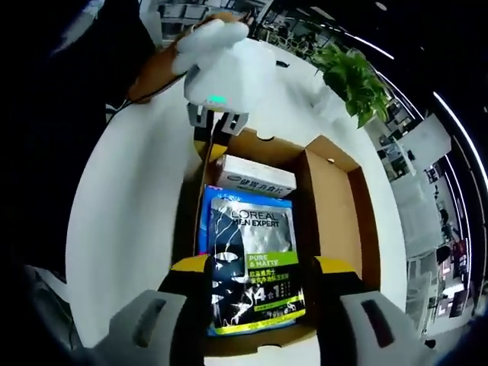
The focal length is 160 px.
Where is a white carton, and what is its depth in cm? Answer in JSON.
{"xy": [238, 173], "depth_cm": 21.5}
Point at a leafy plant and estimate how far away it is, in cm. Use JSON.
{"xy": [349, 75], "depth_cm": 38.3}
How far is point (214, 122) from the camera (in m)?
0.324
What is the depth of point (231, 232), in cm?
17.7
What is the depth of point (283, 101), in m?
0.503
